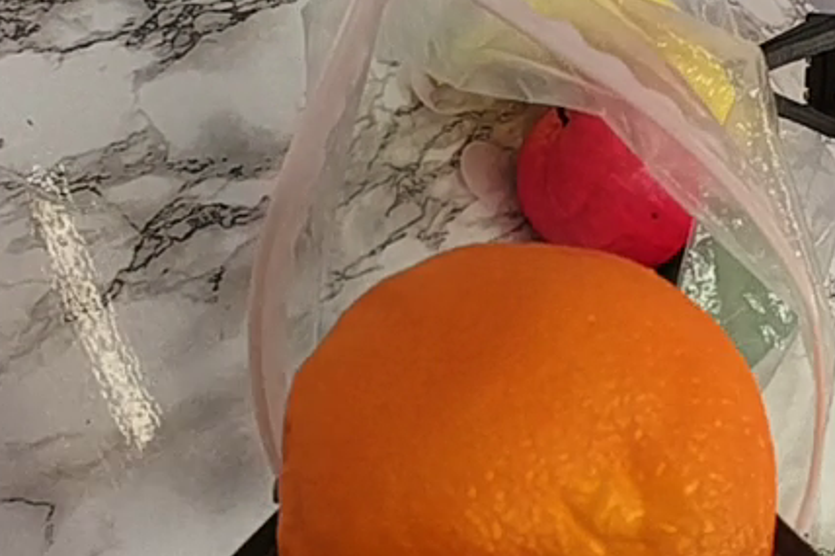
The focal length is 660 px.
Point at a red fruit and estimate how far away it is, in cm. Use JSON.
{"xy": [590, 196], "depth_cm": 22.6}
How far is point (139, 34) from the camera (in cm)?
19.1
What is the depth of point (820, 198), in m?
0.44
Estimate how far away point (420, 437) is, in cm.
6.3
